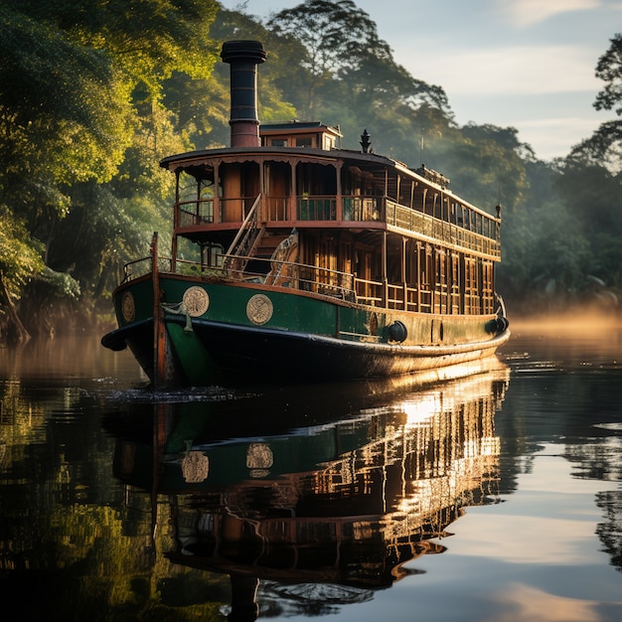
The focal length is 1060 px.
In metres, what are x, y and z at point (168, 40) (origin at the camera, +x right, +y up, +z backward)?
(-5.26, 9.99, -39.16)

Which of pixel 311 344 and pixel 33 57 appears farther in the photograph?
pixel 33 57

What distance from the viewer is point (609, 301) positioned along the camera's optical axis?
7669cm

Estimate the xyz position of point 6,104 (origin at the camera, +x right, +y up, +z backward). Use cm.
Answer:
(-891, 603, -3103)

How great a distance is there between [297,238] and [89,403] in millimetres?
6570

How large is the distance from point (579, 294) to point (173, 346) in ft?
205

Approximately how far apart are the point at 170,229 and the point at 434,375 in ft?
95.4

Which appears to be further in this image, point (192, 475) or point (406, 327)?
point (406, 327)

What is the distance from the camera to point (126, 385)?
839 inches

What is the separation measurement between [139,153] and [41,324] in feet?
28.0

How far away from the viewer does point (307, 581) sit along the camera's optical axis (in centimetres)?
620

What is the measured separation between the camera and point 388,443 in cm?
1212

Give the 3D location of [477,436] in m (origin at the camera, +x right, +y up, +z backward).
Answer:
(2.03, -1.53, -12.94)

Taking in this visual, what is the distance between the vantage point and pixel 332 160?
2200 centimetres

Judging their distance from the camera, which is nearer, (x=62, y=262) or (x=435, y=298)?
(x=435, y=298)

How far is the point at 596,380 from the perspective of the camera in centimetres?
2231

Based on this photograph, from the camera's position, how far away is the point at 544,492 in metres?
9.12

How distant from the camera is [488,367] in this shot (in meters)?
28.6

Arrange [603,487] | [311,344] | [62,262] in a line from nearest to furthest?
1. [603,487]
2. [311,344]
3. [62,262]

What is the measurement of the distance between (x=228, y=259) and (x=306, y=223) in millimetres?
1794

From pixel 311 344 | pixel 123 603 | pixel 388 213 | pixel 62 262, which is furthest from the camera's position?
pixel 62 262

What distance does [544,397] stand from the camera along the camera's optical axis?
18.5 m

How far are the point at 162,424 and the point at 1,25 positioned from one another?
61.0 ft
